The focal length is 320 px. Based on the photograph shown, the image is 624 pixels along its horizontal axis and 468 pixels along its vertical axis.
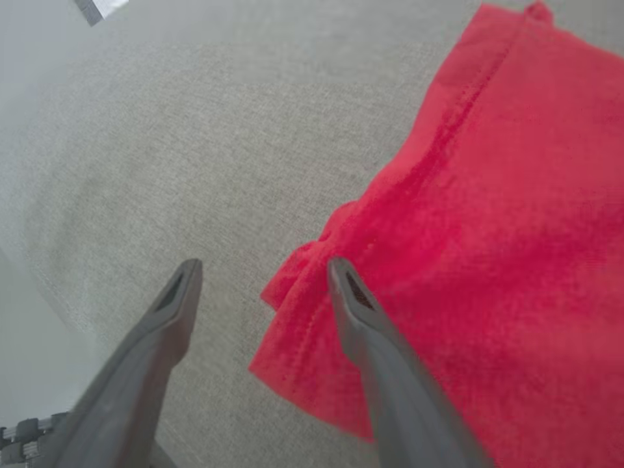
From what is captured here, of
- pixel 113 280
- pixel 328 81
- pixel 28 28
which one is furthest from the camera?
pixel 28 28

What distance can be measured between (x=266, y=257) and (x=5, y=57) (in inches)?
44.28

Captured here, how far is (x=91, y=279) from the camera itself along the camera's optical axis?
0.604 feet

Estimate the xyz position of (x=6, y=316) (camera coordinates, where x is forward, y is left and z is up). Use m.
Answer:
(0.582, 0.647, -0.173)

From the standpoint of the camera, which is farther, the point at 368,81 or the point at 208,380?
the point at 368,81

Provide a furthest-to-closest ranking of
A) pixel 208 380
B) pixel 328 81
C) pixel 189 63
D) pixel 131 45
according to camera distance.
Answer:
pixel 131 45 → pixel 189 63 → pixel 328 81 → pixel 208 380

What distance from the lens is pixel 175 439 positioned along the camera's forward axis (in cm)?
13.1

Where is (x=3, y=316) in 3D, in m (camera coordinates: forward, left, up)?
(0.583, 0.654, -0.172)

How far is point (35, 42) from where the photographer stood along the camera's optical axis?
0.82 meters

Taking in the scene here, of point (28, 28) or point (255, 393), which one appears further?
point (28, 28)

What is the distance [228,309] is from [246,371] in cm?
3.0

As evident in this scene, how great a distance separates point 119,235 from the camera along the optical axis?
19.1 centimetres

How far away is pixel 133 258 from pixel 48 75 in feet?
1.09

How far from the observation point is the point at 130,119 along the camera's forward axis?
238 millimetres

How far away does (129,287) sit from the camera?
17.2 centimetres

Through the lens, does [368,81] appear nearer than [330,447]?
No

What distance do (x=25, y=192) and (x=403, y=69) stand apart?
0.986 ft

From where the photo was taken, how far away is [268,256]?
0.511 ft

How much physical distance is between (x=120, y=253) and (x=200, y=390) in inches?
4.02

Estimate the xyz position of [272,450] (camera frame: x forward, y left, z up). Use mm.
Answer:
(121, 16, -87)

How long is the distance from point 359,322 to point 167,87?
0.24 metres

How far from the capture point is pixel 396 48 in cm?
20.3

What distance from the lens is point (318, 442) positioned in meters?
0.12
